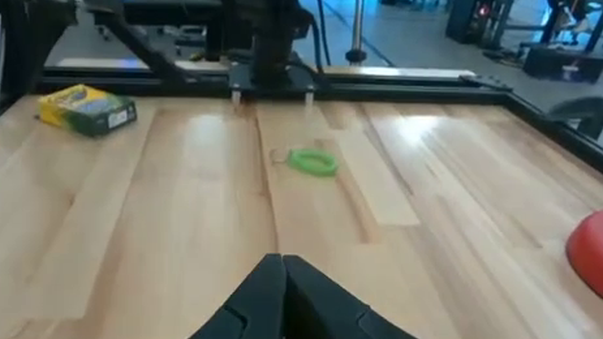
Operator: please estimate depth for the yellow-and-green crayon box
Give it in centimetres.
Robot: 50.6
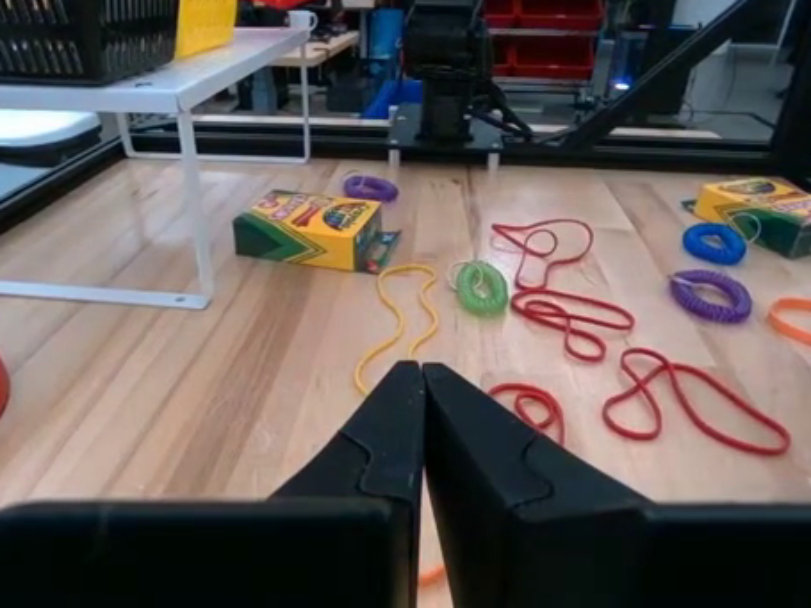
Operator: please estimate depth for the white shelf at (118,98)
Give it in centimetres.
Robot: 30.8
